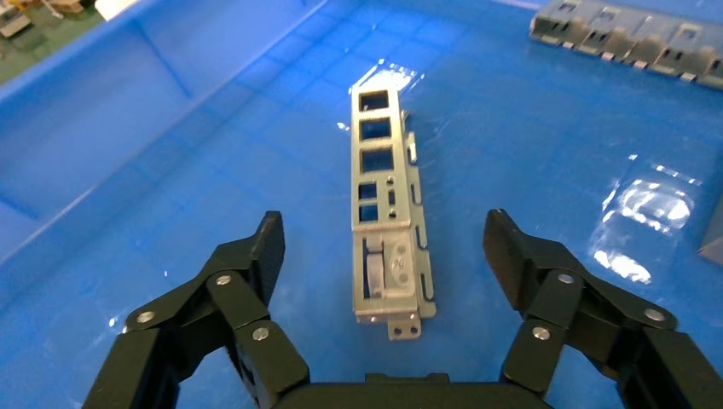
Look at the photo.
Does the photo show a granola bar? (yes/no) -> no
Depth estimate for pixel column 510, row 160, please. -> approx. 203mm
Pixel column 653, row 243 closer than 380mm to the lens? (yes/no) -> yes
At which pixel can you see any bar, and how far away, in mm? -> column 385, row 203, 171mm
